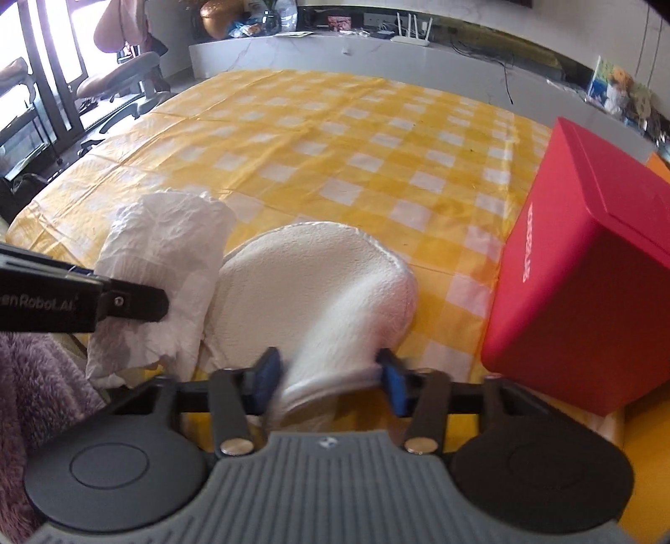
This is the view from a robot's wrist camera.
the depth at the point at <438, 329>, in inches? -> 7.2
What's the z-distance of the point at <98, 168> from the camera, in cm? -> 33.4
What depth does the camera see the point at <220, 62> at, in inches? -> 68.3
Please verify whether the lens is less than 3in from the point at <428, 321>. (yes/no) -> No.
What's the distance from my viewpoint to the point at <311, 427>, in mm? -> 126
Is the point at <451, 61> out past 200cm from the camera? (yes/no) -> No.
